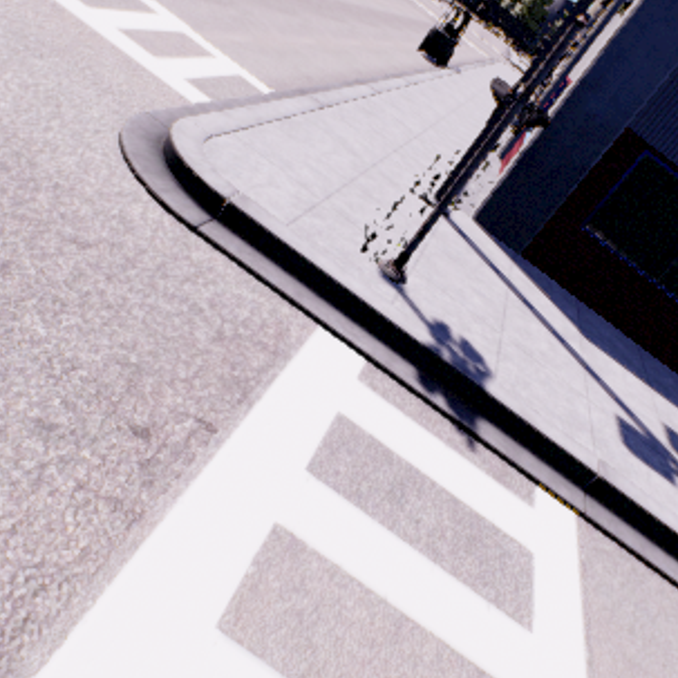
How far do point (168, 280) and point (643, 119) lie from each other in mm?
8017

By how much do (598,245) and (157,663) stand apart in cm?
977

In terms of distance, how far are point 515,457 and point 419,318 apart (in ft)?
5.33

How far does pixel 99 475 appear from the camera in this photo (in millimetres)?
3782

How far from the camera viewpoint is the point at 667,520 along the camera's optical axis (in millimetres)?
6648

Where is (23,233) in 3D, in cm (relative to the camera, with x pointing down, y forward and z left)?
(-71, 497, 210)

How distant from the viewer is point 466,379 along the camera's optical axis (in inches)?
259

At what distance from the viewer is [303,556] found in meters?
4.13

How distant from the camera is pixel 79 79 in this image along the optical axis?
7.42 meters

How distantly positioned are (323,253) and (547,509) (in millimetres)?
3079

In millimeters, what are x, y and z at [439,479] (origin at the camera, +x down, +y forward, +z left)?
(1089, 5524, -798)

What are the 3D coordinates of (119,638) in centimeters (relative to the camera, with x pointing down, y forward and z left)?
(129, 318, 93)

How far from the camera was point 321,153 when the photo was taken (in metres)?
9.31

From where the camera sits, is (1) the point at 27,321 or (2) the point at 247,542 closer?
(2) the point at 247,542

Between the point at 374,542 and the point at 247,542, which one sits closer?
the point at 247,542

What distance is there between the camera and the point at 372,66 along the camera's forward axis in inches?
746

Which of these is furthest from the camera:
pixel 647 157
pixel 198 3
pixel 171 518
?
pixel 198 3

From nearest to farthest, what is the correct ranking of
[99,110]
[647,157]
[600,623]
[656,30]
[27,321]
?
1. [27,321]
2. [600,623]
3. [99,110]
4. [656,30]
5. [647,157]

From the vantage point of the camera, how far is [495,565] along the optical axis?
200 inches

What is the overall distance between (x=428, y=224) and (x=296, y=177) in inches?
72.4

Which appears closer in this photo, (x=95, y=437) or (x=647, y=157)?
(x=95, y=437)

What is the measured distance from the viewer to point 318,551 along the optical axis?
423cm

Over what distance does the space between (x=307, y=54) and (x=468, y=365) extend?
1057 cm
